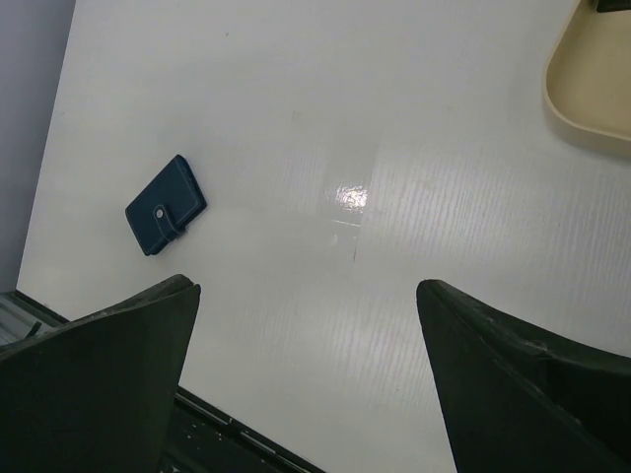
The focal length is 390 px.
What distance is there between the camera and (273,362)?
14.44 inches

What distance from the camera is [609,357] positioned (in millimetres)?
71

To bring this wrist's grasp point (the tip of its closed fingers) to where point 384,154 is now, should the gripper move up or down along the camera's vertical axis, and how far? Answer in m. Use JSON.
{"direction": "up", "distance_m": 0.090}

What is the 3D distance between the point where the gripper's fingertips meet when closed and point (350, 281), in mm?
193

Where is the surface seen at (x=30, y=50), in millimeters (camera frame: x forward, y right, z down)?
(652, -488, -322)

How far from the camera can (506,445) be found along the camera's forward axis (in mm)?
82

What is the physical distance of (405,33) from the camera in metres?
0.332

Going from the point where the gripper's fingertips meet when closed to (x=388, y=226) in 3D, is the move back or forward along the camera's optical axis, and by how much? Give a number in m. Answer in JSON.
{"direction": "forward", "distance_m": 0.177}

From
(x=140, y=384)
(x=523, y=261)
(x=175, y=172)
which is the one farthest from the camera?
(x=175, y=172)

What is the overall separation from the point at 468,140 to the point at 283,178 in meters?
0.169

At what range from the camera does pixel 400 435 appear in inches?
12.22

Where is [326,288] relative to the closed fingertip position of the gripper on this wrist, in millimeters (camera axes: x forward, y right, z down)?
(198, 14, 27)

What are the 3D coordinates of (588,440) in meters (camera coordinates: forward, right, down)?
(0.061, 0.043, 0.032)

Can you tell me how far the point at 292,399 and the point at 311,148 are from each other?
233 mm

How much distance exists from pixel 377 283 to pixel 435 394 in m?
0.097

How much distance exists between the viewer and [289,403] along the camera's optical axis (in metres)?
0.356

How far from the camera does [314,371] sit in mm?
348

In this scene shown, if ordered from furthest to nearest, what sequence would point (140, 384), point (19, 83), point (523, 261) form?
1. point (19, 83)
2. point (523, 261)
3. point (140, 384)

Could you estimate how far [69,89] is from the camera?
1.856 feet

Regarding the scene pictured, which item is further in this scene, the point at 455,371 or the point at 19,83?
the point at 19,83

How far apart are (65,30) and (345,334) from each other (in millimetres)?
744

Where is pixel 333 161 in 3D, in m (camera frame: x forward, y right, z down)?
(0.353, 0.018, -0.069)

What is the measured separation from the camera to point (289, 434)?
1.159 feet

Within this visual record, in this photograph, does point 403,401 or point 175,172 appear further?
point 175,172

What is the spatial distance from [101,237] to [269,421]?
320 millimetres

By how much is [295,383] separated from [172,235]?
0.210m
